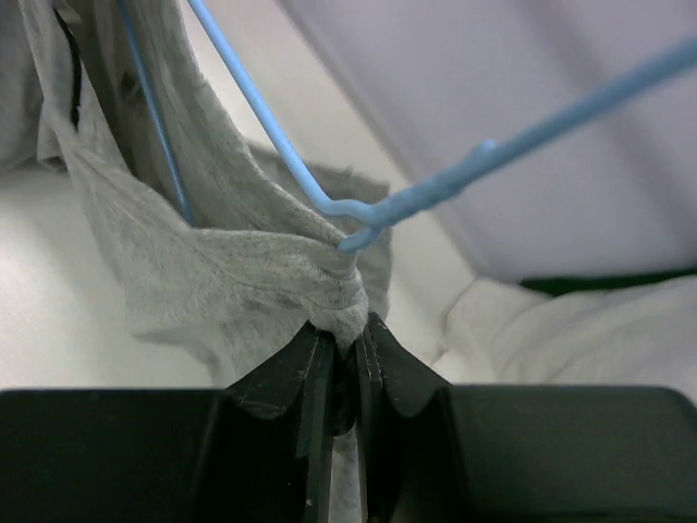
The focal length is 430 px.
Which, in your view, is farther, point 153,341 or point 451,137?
point 451,137

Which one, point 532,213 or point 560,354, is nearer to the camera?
point 560,354

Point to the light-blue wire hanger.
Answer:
(359, 208)

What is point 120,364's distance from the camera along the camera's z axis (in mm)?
398

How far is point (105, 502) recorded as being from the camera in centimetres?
2.8

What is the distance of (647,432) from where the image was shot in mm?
30

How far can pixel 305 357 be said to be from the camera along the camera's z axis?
96mm

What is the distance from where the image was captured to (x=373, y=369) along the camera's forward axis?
8.9 centimetres

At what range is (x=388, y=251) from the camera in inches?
21.61

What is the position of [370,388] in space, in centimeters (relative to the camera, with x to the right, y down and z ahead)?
(0.5, 2.4, 7.9)

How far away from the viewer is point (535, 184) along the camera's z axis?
53.4 cm

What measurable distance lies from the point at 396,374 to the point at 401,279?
0.49 meters

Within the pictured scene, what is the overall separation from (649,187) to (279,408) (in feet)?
1.69

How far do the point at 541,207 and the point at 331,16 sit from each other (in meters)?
0.39

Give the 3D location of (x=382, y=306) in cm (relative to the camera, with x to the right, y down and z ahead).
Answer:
(4.7, 5.8, 53.1)

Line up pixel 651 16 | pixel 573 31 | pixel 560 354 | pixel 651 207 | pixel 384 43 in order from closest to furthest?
pixel 651 16
pixel 573 31
pixel 651 207
pixel 560 354
pixel 384 43

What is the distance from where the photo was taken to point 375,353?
99mm

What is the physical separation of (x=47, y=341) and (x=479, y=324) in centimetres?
50.1
